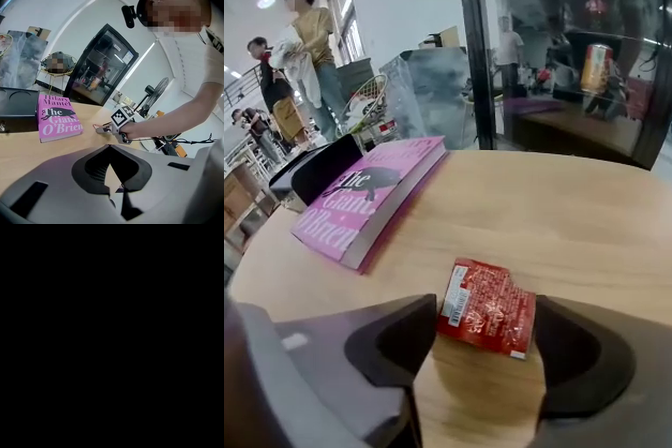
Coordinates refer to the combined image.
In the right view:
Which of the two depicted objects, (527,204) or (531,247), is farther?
(527,204)

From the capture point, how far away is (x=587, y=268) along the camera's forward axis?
96mm

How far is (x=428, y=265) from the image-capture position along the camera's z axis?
0.468ft

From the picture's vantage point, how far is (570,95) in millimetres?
194

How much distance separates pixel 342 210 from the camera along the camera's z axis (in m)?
0.18

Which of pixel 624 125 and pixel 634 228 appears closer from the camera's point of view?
pixel 634 228

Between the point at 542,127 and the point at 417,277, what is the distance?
1.263ft

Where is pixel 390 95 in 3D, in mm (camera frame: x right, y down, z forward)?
(-499, -997, 1072)

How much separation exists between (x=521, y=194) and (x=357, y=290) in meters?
0.20

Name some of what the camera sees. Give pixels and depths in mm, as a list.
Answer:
- red wrapper [488, 307]: 101 mm

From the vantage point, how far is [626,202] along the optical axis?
0.379ft

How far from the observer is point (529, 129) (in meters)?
0.32

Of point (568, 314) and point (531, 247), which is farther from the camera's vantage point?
point (531, 247)

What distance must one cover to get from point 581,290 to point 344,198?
27.1cm

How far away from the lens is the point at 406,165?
215mm

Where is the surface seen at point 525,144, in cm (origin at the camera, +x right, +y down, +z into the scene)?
(19.1, -20.6, 35.1)

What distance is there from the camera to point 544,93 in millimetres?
233

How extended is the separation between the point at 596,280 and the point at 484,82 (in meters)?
0.39
